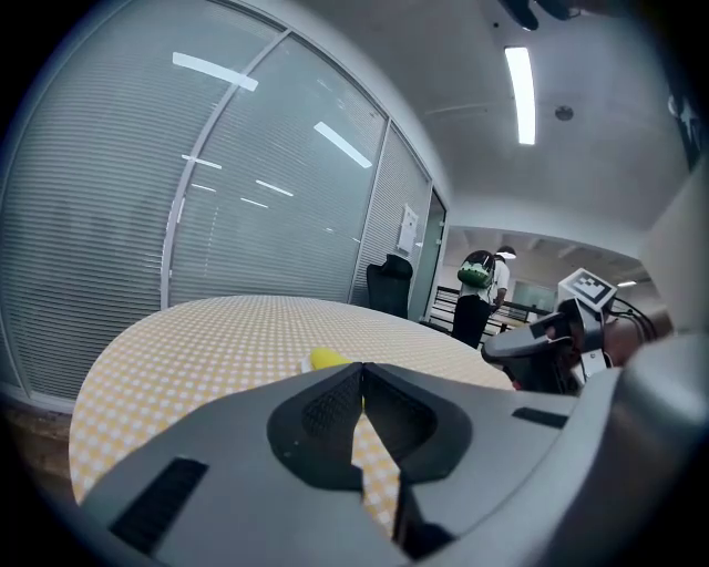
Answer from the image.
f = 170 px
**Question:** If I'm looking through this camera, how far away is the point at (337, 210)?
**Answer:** Approx. 94.5 cm

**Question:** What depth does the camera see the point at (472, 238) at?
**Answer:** Approx. 232.3 cm

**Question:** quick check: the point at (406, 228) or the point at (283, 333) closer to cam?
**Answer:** The point at (283, 333)

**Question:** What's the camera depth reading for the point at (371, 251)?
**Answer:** Approx. 122.9 cm

